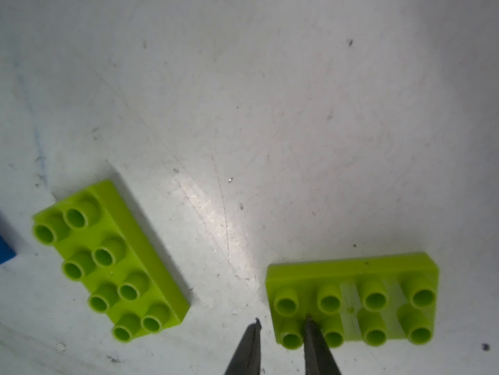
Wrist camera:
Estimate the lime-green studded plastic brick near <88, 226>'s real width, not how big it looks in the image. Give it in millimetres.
33
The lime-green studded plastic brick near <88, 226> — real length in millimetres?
59
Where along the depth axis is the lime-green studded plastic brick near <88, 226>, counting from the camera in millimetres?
84
